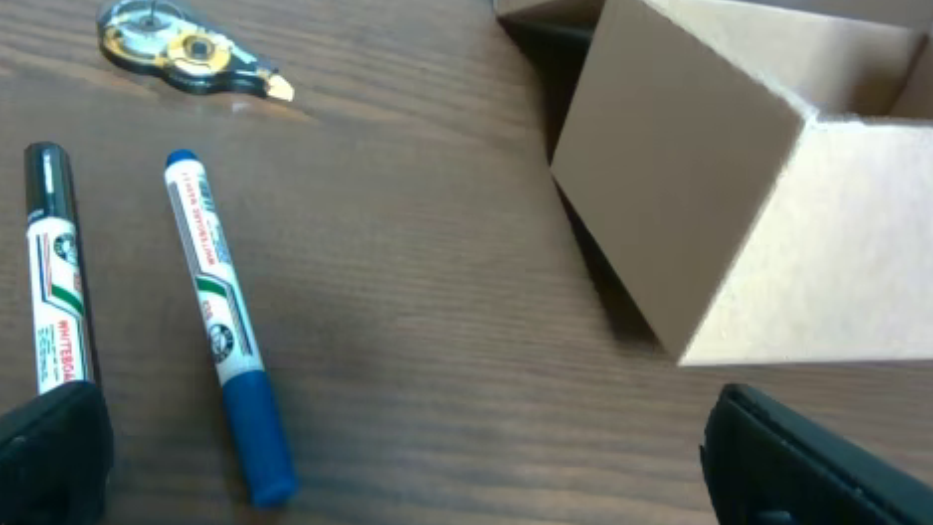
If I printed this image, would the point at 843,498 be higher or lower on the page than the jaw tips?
Lower
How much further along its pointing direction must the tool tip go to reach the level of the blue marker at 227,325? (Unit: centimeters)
10.3 centimeters
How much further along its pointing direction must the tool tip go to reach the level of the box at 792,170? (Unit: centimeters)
9.5 centimeters
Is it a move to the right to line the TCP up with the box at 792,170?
Yes
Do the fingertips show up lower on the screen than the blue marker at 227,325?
Yes
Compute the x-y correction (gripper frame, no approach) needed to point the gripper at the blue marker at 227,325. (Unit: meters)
Left 0.058 meters; down 0.063 meters
